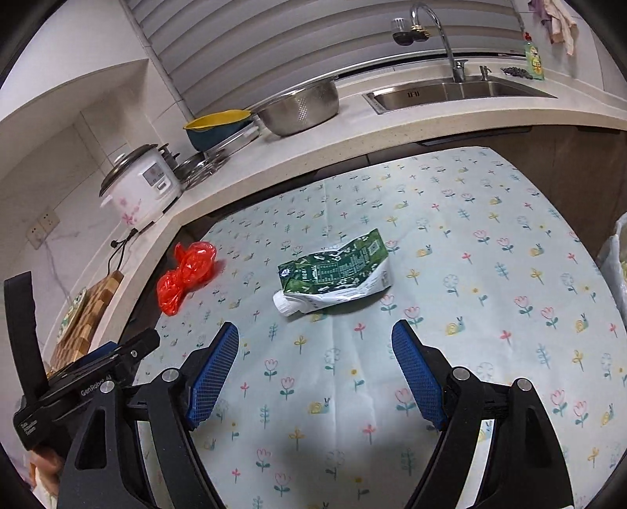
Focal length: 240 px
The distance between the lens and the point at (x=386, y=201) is 0.342 m.
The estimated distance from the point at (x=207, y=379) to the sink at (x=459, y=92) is 1.036 m.
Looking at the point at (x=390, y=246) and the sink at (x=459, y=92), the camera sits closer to the point at (x=390, y=246).
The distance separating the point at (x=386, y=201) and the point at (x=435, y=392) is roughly 0.313 m.
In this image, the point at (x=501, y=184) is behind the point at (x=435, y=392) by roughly 0.197 m.
